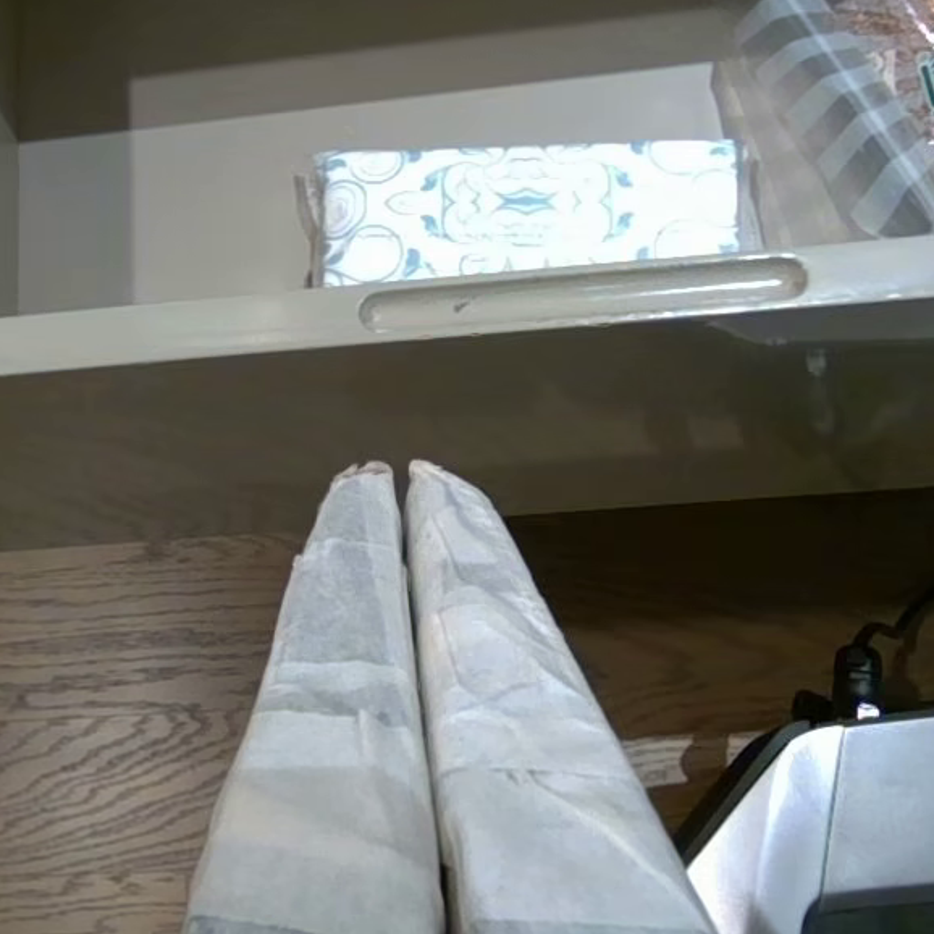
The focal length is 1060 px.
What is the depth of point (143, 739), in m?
0.888
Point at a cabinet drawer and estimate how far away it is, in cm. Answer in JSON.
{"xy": [84, 380], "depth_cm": 31.6}
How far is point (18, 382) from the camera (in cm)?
31.4
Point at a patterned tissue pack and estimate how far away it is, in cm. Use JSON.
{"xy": [543, 206], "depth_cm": 49.0}
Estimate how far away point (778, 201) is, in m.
0.500
